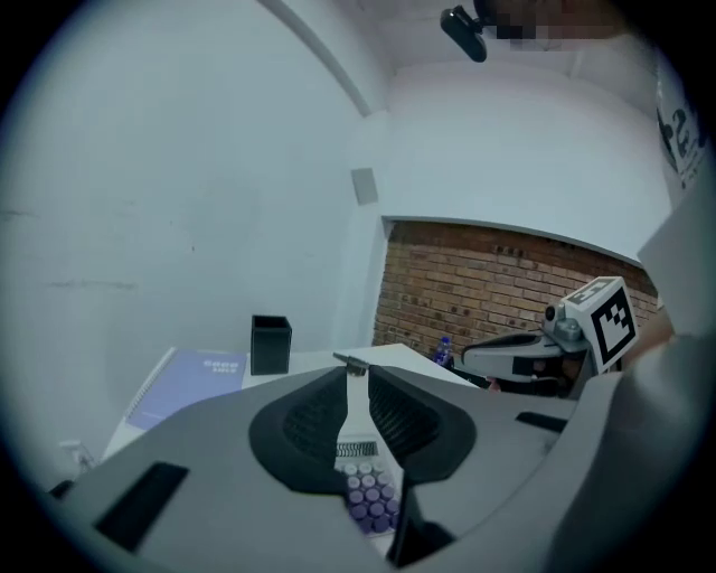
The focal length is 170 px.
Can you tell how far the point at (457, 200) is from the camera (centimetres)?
91.9 centimetres
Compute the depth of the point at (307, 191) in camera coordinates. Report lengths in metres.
0.753 metres
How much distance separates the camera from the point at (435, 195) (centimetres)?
97.7 centimetres
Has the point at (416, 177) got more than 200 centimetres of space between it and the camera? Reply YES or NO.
NO
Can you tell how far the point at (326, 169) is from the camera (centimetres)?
81.9 centimetres
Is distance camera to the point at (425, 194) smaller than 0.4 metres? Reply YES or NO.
NO
